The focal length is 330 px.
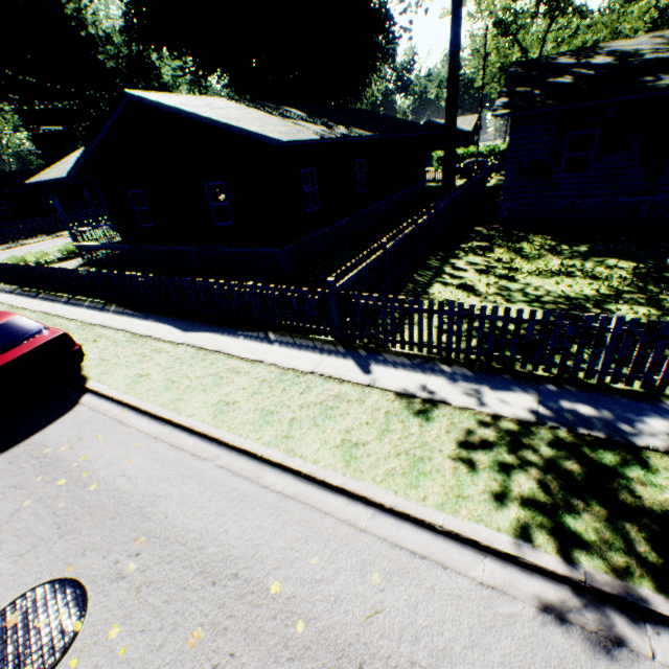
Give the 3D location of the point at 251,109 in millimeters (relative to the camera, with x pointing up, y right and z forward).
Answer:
(9623, -3550, 14289)

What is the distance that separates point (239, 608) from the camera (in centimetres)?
346

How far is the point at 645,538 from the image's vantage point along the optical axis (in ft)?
11.5

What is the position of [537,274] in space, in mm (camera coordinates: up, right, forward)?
(1814, 6135, 10094)

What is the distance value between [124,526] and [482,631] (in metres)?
4.37

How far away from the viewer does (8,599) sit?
12.5 feet

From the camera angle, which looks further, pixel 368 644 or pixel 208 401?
pixel 208 401

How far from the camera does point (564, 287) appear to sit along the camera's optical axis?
923 centimetres

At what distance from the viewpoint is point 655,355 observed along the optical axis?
16.8ft

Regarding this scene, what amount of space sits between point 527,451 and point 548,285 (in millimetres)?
6635

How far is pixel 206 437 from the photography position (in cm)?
571

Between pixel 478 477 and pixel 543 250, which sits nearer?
pixel 478 477

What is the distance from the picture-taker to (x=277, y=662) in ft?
10.0

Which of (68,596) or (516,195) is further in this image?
(516,195)

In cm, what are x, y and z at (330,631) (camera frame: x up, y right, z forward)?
(-285, -4, 321)

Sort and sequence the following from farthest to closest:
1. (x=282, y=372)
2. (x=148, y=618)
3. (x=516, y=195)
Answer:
(x=516, y=195)
(x=282, y=372)
(x=148, y=618)

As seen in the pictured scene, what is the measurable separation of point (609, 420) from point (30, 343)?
10.7m

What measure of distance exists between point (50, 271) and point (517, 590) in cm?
1774

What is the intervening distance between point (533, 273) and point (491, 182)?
24108 mm

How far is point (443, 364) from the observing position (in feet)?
21.7

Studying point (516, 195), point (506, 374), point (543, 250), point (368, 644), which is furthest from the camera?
point (516, 195)

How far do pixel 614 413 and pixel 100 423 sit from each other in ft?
28.9

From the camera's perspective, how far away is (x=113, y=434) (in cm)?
609
